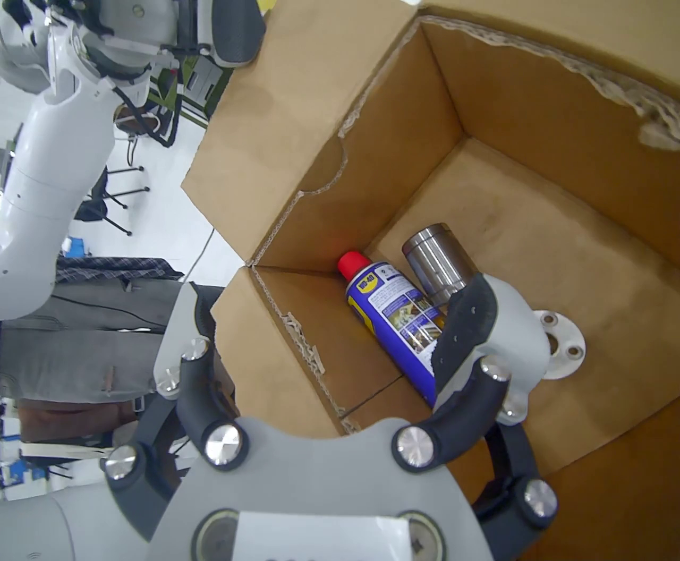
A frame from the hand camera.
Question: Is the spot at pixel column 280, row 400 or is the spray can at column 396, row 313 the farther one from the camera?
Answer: The spray can at column 396, row 313

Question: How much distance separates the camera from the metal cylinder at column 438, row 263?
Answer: 0.229 m

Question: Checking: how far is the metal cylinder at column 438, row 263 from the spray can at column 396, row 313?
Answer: 0.061 m

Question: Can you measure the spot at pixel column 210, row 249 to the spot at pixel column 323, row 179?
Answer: 1.697 m

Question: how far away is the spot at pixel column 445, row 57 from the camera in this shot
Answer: 0.165 m

